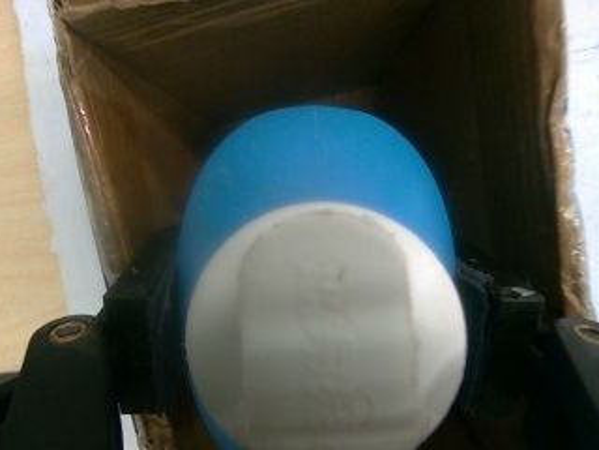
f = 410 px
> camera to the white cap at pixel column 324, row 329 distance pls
2.5 inches
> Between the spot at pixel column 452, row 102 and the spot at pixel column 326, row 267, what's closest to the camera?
the spot at pixel column 326, row 267
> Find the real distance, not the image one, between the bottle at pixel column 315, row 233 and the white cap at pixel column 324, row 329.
0.6 inches
